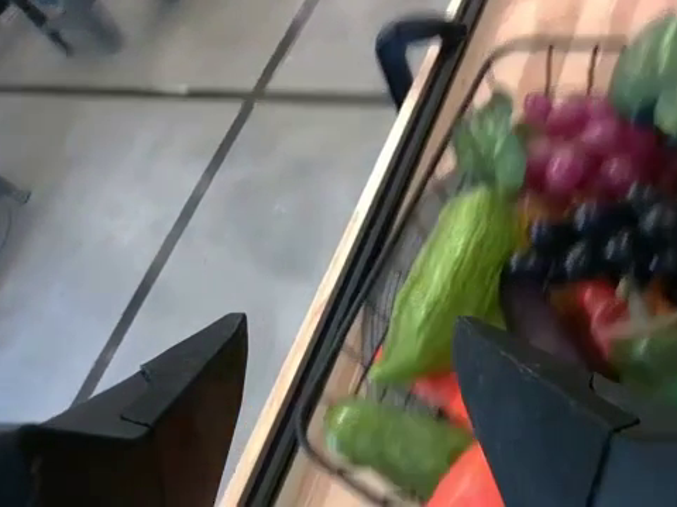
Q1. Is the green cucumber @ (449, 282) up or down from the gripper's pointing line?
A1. down

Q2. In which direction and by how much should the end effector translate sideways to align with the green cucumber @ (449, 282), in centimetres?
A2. 5.9 centimetres right

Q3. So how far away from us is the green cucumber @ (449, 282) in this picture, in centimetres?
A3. roughly 24.0 centimetres

